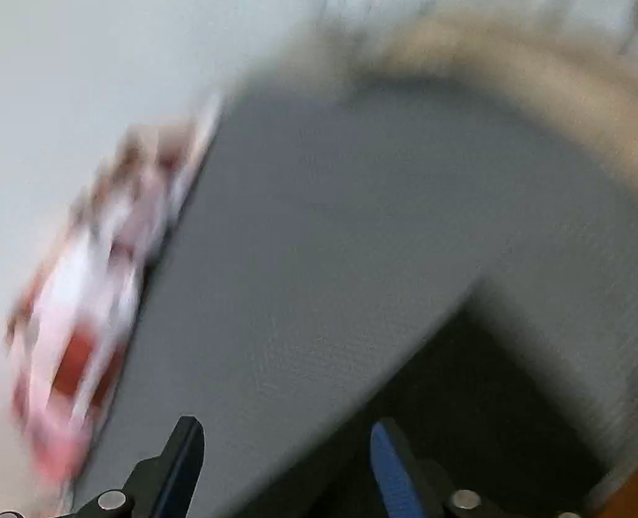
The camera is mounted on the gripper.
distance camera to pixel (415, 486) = 7.8 centimetres
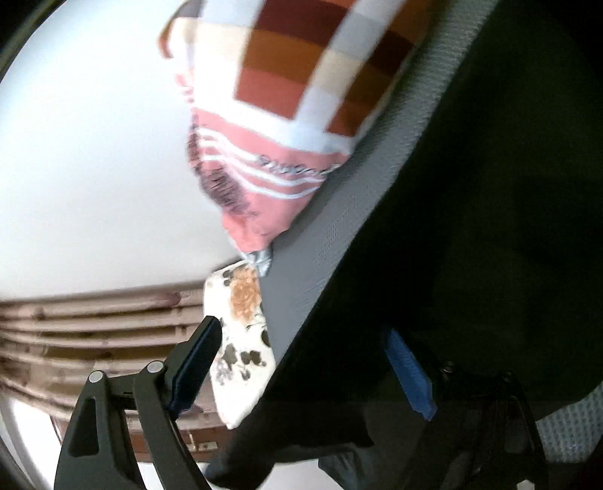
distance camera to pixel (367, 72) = 11.8 centimetres
